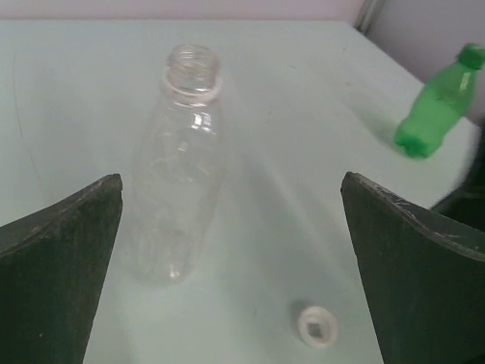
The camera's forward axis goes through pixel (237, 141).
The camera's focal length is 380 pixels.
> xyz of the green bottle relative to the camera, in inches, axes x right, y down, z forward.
(10.2, -2.1, 18.4)
